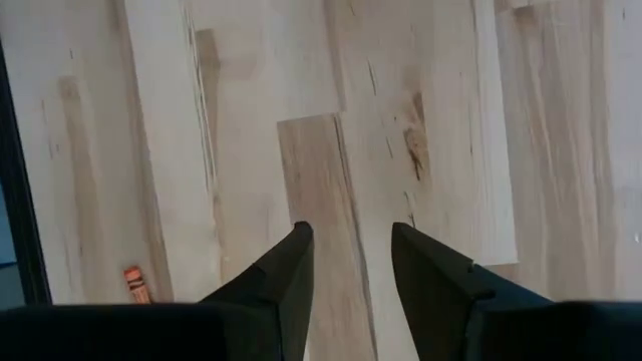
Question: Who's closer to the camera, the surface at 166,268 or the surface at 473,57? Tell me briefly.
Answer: the surface at 473,57

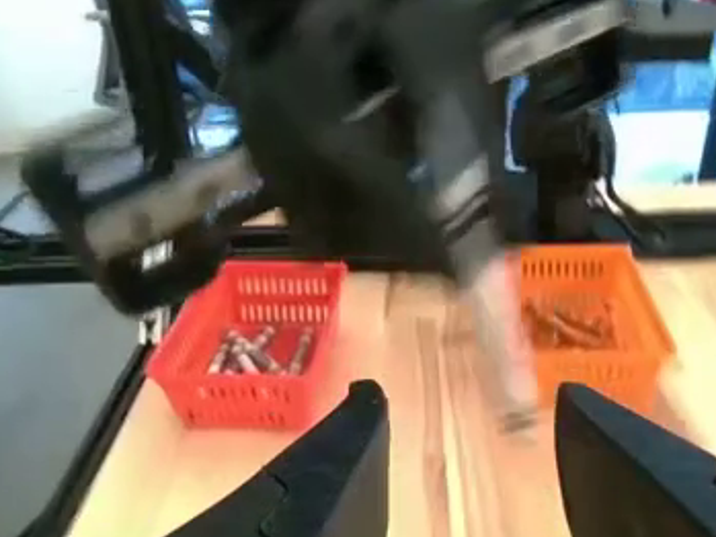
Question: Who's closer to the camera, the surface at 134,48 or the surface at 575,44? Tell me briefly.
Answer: the surface at 575,44

